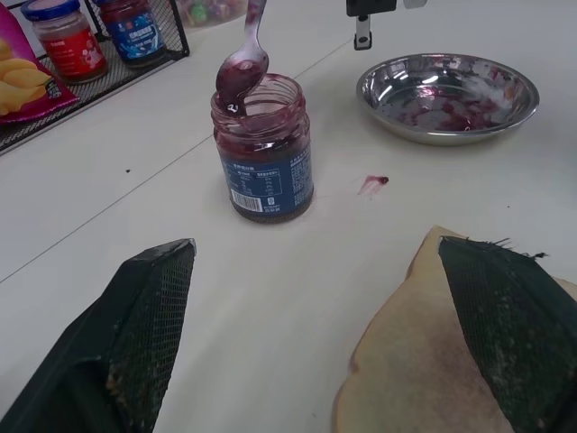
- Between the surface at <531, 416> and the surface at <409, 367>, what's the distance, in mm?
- approximately 95 millimeters
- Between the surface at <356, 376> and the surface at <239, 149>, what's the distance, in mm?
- approximately 130 millimeters
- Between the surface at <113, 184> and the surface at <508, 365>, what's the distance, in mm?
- approximately 294 millimeters
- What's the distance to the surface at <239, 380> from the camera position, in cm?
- approximately 17.2 centimeters
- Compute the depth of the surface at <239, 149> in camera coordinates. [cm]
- approximately 20.2 centimeters
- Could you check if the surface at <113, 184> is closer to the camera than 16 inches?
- yes
